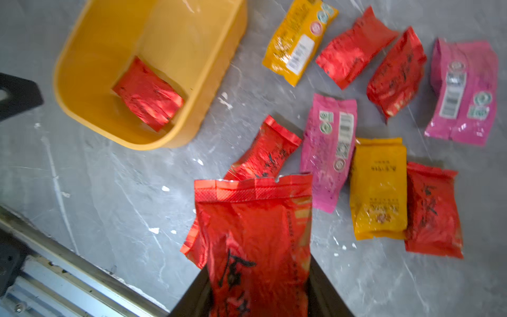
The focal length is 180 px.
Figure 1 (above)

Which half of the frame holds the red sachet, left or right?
right
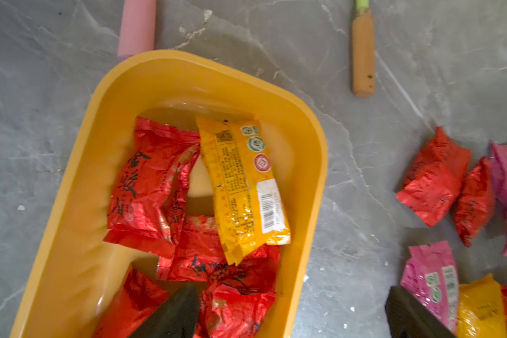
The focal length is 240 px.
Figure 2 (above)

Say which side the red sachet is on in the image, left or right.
right
